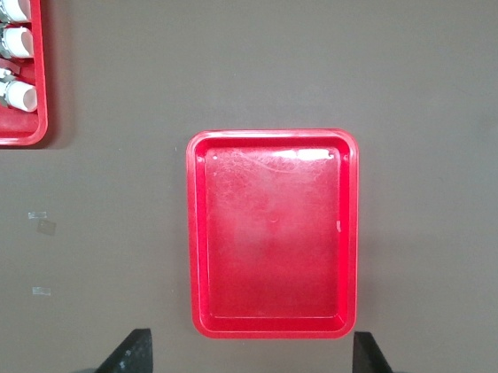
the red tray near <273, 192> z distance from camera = 22.1 in
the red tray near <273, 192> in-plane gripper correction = Right: 0.2 in, then up: 1.9 in
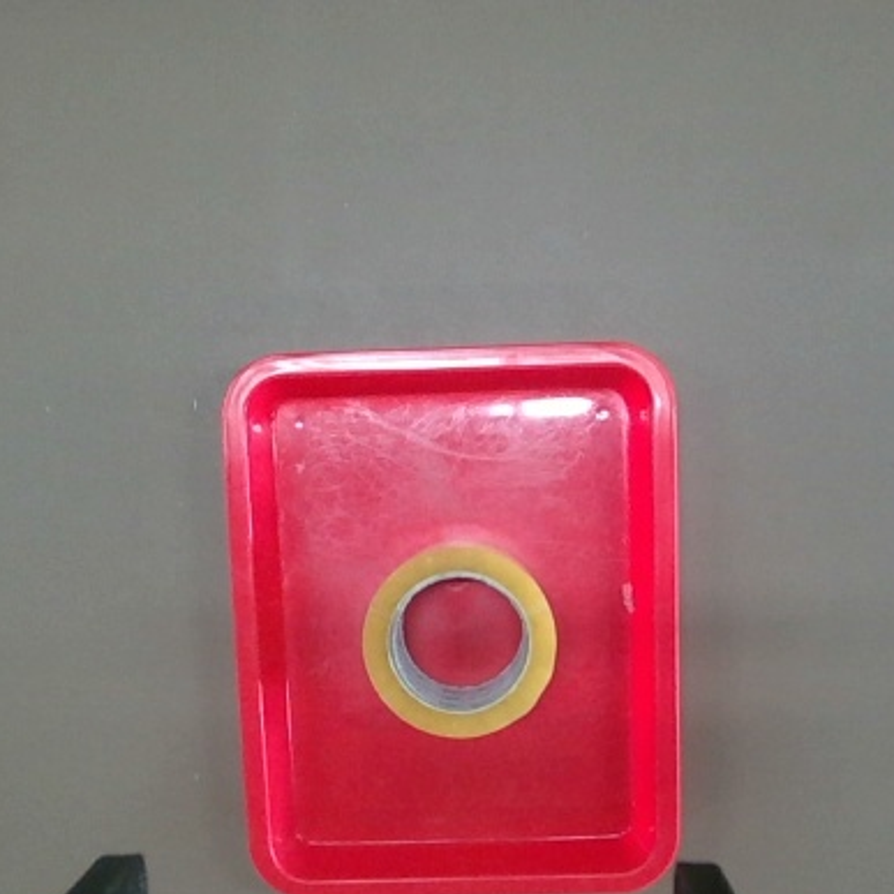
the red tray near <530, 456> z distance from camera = 21.8 in
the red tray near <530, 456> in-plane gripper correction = Right: 1.9 in, then up: 3.0 in
